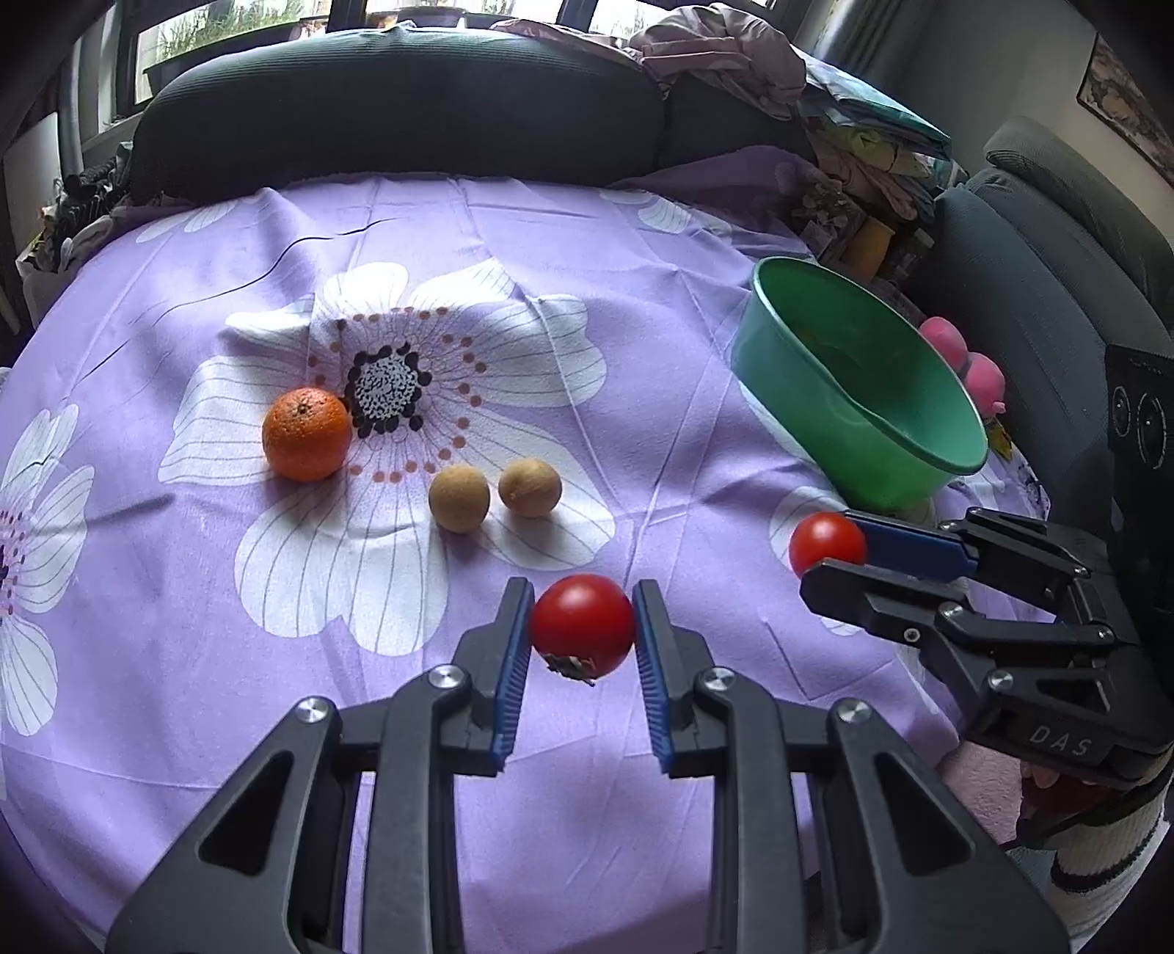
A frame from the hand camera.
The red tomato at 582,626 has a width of 2.6 centimeters.
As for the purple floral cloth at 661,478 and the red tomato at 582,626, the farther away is the purple floral cloth.
